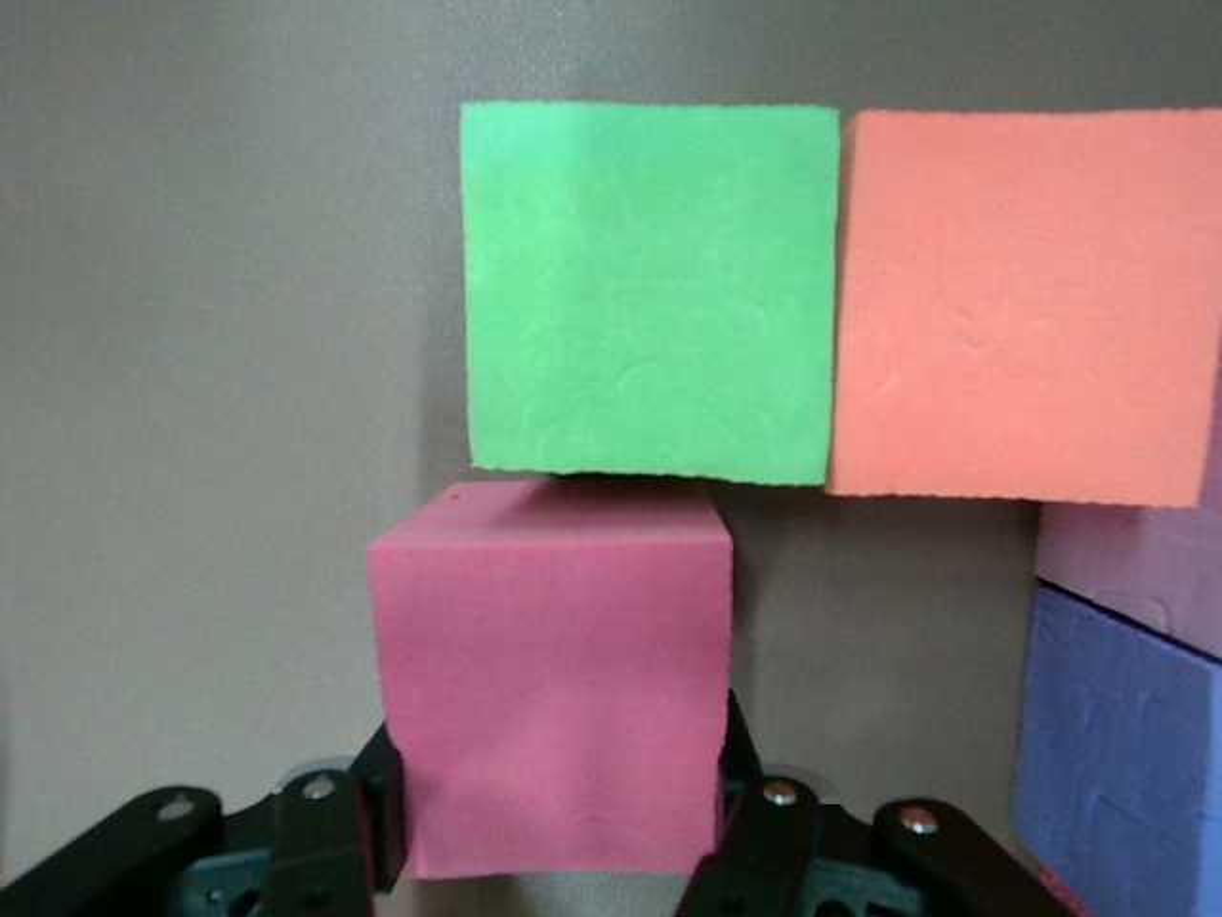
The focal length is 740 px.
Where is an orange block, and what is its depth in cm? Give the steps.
Pixel: (1033, 256)
Edge pixels: (1021, 496), (1035, 114)
Apparent size = sqrt((1035 - 1021)**2 + (496 - 114)**2) = 382 px
Real size ~ 5.9 cm
Distance from the camera = focal length * real size / apparent size = 740 * 5.9 / 382 = 11.4 cm
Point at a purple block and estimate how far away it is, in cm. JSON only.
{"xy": [1117, 784], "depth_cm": 14.2}
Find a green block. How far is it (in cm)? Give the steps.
Pixel: (652, 243)
Edge pixels: (466, 291), (833, 295)
Apparent size = sqrt((833 - 466)**2 + (295 - 291)**2) = 367 px
Real size ~ 5.8 cm
Distance from the camera = focal length * real size / apparent size = 740 * 5.8 / 367 = 11.7 cm
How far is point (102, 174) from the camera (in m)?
0.18
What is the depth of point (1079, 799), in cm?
15.4
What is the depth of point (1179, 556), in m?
0.13
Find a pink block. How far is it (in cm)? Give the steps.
Pixel: (554, 612)
Edge pixels: (382, 682), (728, 671)
Apparent size = sqrt((728 - 382)**2 + (682 - 671)**2) = 346 px
Real size ~ 5.6 cm
Distance from the camera = focal length * real size / apparent size = 740 * 5.6 / 346 = 12.0 cm
